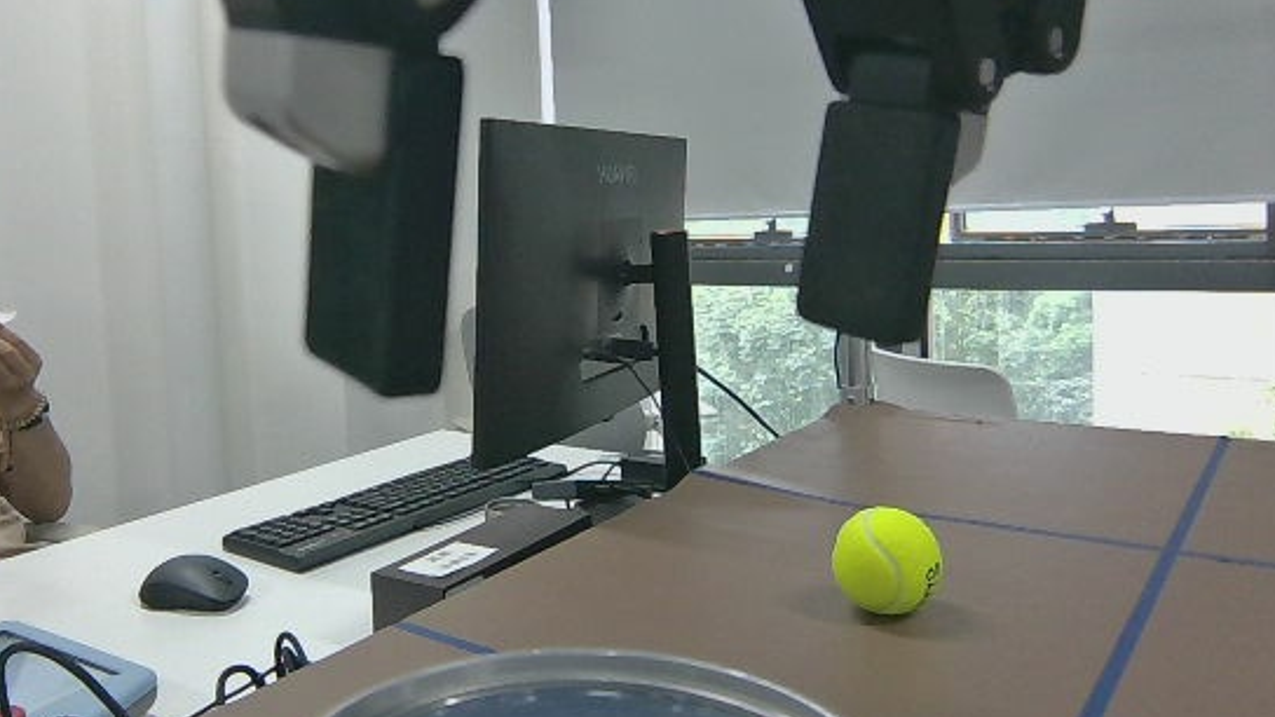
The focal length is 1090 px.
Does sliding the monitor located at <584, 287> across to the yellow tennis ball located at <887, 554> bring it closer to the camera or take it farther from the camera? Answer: closer
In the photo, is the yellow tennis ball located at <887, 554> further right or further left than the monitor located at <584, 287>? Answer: right
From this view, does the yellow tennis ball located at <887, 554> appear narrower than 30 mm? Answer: no
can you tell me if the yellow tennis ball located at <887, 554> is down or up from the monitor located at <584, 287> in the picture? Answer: down
